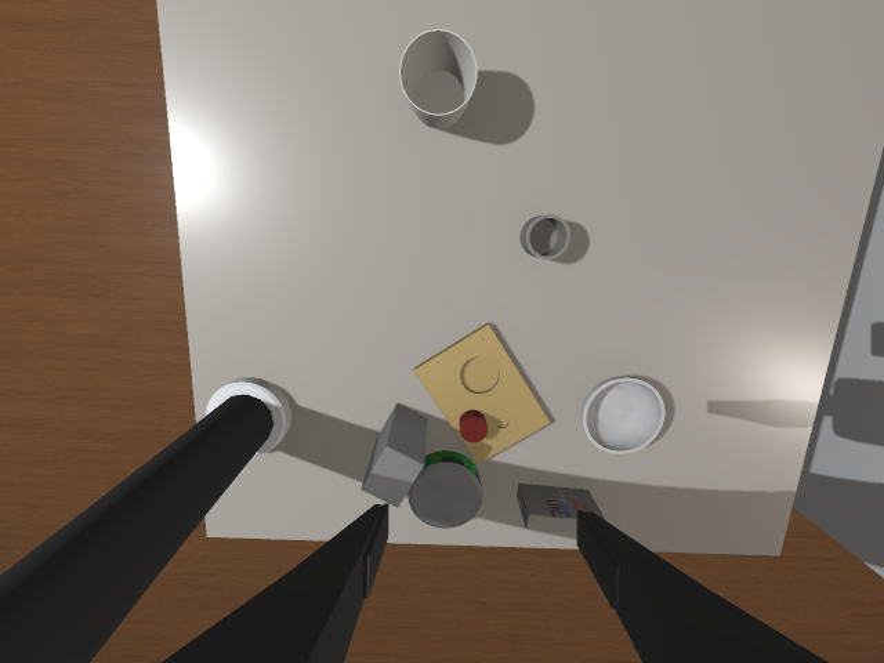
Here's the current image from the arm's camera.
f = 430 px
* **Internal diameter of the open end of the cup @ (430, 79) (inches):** 2.4
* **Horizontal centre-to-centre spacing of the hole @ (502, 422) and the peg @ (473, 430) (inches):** 1.3
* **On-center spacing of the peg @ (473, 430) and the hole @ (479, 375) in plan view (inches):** 2.2
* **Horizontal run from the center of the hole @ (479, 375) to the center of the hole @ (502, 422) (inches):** 2.5
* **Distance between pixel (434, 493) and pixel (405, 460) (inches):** 4.3
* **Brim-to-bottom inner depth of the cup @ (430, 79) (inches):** 2.8
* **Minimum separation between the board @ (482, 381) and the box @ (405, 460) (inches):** 0.8
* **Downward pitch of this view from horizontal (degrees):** 77
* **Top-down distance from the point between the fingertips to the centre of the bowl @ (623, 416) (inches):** 8.4
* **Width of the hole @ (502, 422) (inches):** 0.6
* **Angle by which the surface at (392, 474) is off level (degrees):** 0
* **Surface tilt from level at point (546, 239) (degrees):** 1
